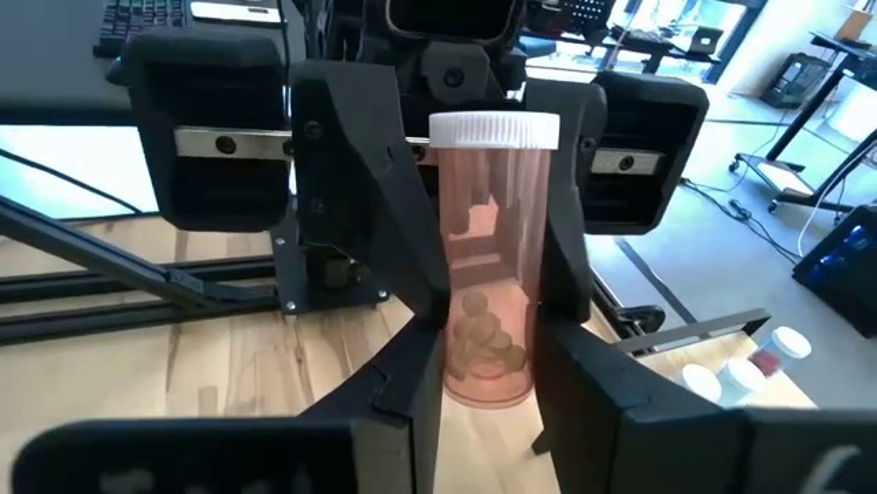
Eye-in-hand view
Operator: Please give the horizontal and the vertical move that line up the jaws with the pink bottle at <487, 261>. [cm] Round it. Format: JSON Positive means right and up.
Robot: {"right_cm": 0, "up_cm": 2}
